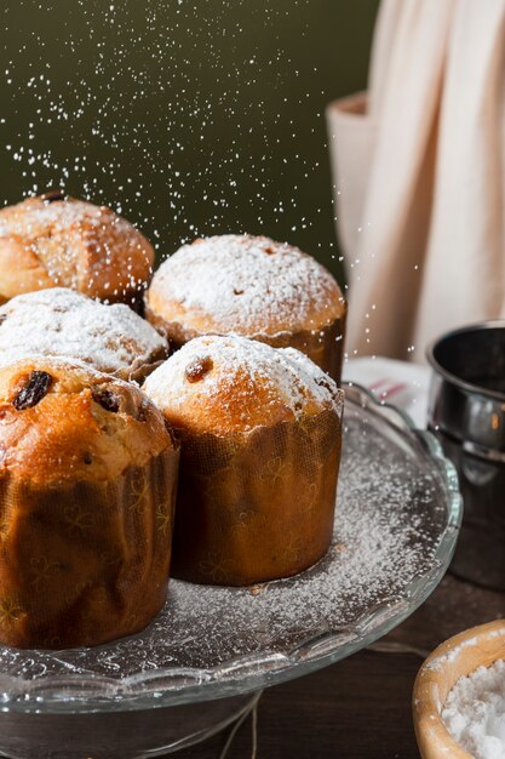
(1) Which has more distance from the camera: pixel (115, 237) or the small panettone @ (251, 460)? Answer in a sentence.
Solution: Depth comparison of the small panettone @ (251, 460) and pixel (115, 237): the farther is pixel (115, 237).
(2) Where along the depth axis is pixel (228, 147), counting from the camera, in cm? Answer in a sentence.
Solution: The z-distance from the camera to pixel (228, 147) is 59.7 cm.
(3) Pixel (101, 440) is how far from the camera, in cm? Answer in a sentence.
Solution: Pixel (101, 440) sits 54.5 cm from the camera.
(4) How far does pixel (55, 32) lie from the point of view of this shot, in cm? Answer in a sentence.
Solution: Relative to the camera, pixel (55, 32) sits at a depth of 57.8 cm.
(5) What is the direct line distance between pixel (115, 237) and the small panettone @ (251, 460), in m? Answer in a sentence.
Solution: As the crow flies, pixel (115, 237) to the small panettone @ (251, 460) is 0.144 m.
